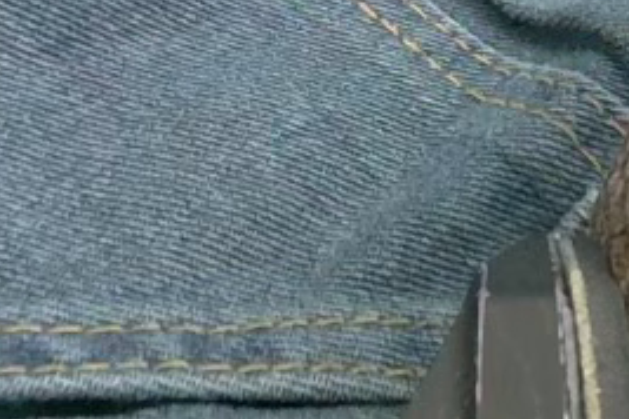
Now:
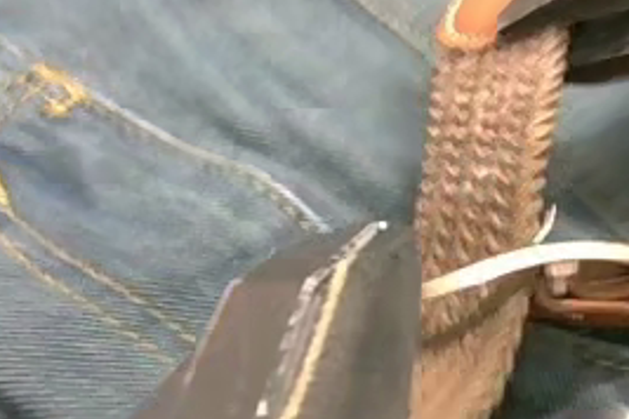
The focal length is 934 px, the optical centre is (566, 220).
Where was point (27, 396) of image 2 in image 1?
out of view
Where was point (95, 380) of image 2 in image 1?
out of view
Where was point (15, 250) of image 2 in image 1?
out of view
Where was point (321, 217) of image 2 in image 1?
out of view
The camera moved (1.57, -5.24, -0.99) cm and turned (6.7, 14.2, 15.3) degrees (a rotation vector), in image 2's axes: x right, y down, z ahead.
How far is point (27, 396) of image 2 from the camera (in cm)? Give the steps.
In image 1: out of view, so can't triangulate
Depth ≈ 15.4 cm
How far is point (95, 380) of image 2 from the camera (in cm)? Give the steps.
In image 1: out of view, so can't triangulate
Depth ≈ 15.7 cm
